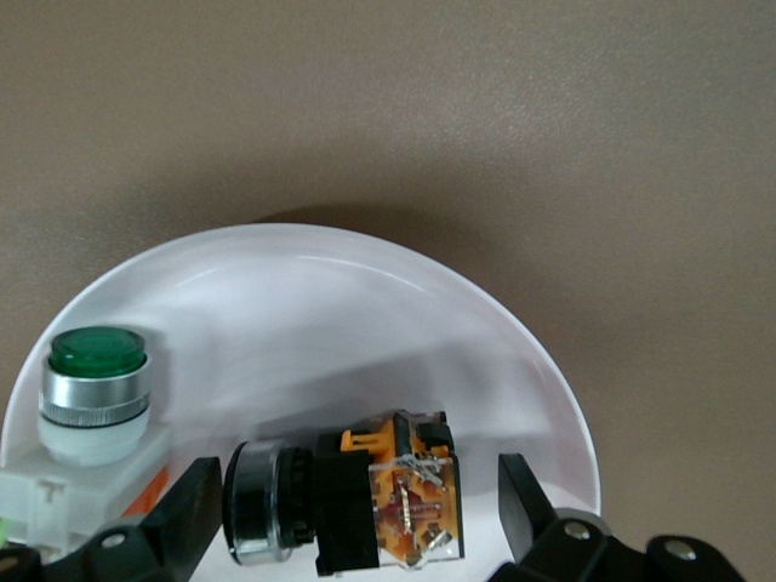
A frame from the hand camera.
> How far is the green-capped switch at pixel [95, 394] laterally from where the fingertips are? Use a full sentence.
The sideways correction needed to align the end effector with the green-capped switch at pixel [95, 394] is 2.7 inches to the left.
